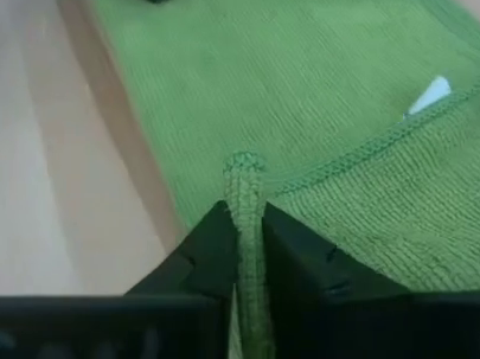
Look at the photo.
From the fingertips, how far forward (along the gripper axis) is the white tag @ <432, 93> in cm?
4.6
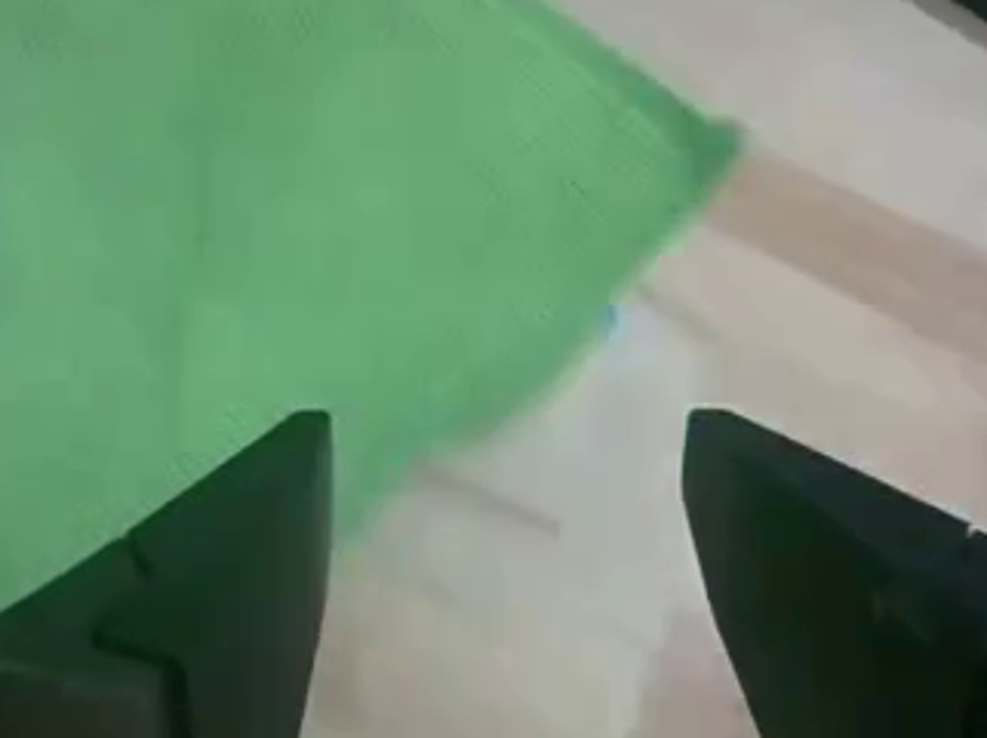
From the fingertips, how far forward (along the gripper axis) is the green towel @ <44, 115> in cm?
9.7
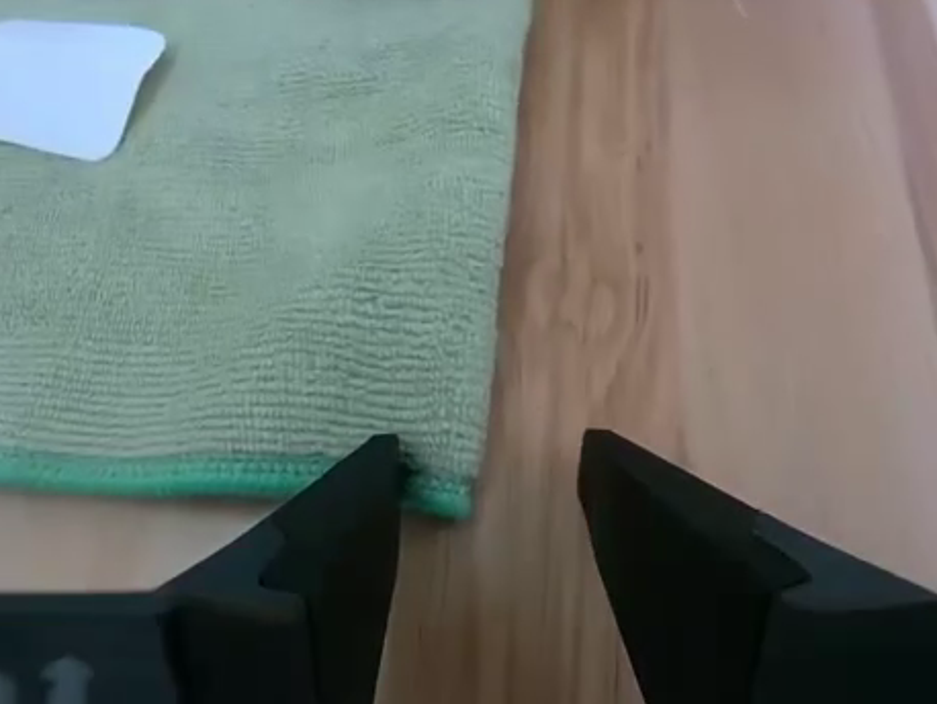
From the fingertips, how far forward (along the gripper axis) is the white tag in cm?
6.9
